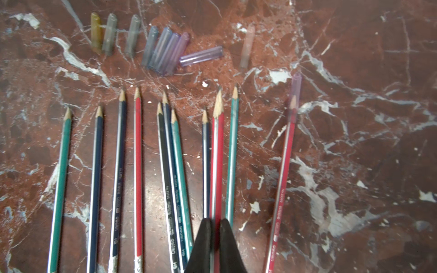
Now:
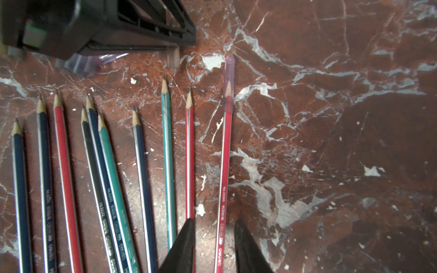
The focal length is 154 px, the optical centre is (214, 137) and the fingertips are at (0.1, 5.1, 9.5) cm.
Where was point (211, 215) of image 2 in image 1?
[265, 213]
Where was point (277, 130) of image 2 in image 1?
[335, 145]
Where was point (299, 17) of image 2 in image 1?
[364, 47]
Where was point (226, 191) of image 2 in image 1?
[283, 194]
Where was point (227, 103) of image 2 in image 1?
[292, 114]
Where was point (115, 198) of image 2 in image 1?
[180, 185]
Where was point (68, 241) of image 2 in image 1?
[134, 216]
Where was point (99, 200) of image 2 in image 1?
[166, 183]
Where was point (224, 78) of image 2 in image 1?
[290, 92]
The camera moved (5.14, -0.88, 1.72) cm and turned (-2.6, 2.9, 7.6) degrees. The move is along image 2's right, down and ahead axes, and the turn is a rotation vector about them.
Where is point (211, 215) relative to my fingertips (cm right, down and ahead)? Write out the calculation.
Same point in image 1: (265, 213)
Lens distortion: small
Corrected for the turn = (265, 213) rotated by (2.6, -2.9, -7.6) degrees = (264, 197)
Parallax in x = 264 - 211 = 53 px
Pixels from centre = 264 - 214 = 50 px
Depth = (focal length * move right - pixels from centre * move ahead) / parallax = (154 * 5.14 - 50 * 1.72) / 53 = (791.56 - 86) / 53 = 705.56 / 53 = 13.3 cm
Right of the camera ~ -0.2 cm
Down from the camera ~ 6.3 cm
From the fingertips = (right, down, depth) - fingertips = (-0.2, 6.3, 13.3) - (0.1, 5.1, 9.5) = (-0.3, 1.2, 3.8) cm
Between the fingers? no
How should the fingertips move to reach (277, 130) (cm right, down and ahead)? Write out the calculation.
Same point in image 1: (335, 145)
Lens distortion: small
Corrected for the turn = (335, 145) rotated by (2.6, -2.9, -7.6) degrees = (323, 123)
Parallax in x = 323 - 277 = 46 px
Pixels from centre = 323 - 214 = 109 px
Depth = (focal length * move right - pixels from centre * move ahead) / parallax = (154 * 5.14 - 109 * 1.72) / 46 = (791.56 - 187.48) / 46 = 604.08 / 46 = 13.1 cm
Right of the camera = (x - centre x) * depth / focal length = (277 - 214) * 13.1 / 154 = 5.4 cm
Down from the camera = (y - centre y) * depth / focal length = (130 - 137) * 13.1 / 154 = -0.6 cm
From the fingertips = (right, down, depth) - fingertips = (5.4, -0.6, 13.1) - (0.1, 5.1, 9.5) = (5.3, -5.7, 3.6) cm
Between the fingers? no
